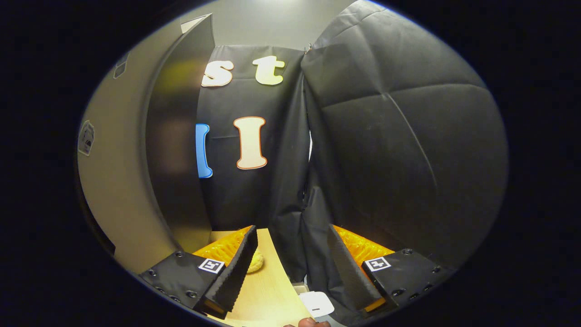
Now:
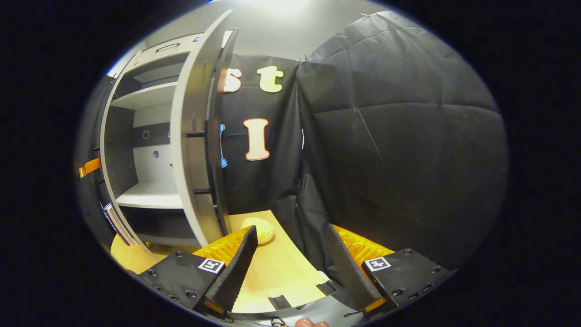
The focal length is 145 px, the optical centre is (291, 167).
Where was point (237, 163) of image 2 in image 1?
[226, 173]
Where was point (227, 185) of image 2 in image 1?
[216, 199]
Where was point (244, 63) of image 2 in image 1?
[238, 55]
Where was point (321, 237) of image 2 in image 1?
[326, 259]
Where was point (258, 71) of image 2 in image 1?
[254, 62]
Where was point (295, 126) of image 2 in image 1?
[300, 126]
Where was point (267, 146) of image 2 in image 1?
[264, 152]
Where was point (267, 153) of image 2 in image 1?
[264, 160]
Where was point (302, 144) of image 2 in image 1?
[310, 148]
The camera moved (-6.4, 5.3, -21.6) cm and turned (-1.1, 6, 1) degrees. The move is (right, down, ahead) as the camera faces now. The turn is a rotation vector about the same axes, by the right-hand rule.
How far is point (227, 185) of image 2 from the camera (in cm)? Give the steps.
Same point in image 1: (216, 199)
Lens distortion: too large to triangulate
Depth by eye ≈ 87.1 cm
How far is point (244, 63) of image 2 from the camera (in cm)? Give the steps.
Same point in image 1: (238, 55)
Lens distortion: too large to triangulate
Depth by eye ≈ 75.6 cm
